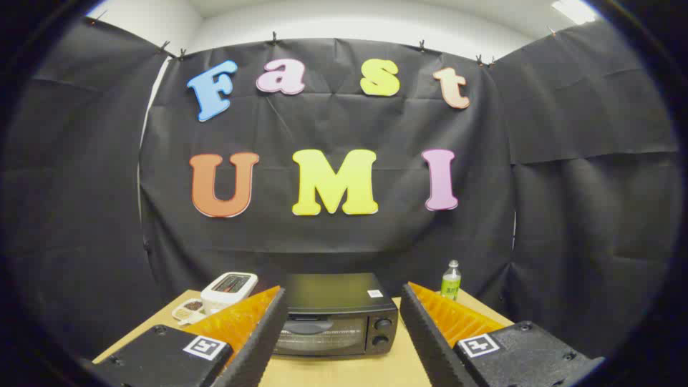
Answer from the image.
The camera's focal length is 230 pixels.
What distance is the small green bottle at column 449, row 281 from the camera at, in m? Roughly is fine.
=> 0.61 metres
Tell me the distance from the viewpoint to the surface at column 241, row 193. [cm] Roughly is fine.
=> 90 centimetres
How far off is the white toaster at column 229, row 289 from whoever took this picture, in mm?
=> 523 millimetres
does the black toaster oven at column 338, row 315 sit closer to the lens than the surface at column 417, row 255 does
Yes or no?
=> Yes
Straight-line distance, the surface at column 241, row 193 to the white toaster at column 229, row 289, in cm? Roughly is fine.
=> 49 centimetres
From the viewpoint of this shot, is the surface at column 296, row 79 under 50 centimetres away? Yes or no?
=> No
